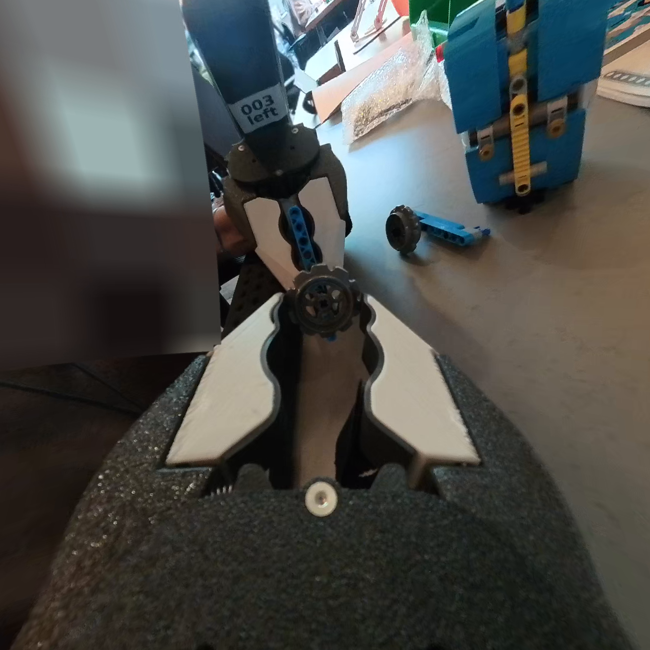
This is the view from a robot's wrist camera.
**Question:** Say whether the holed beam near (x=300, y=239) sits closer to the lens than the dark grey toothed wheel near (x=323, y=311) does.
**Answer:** no

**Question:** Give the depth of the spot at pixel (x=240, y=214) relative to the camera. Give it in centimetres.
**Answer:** approx. 19.7 centimetres

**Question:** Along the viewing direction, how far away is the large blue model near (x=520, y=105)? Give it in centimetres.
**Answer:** approx. 14.6 centimetres

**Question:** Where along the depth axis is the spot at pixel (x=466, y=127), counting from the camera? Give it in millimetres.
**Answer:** approx. 166 millimetres

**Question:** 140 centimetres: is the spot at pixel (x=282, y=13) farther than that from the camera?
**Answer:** yes

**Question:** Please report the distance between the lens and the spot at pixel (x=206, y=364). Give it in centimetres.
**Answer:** approx. 8.9 centimetres

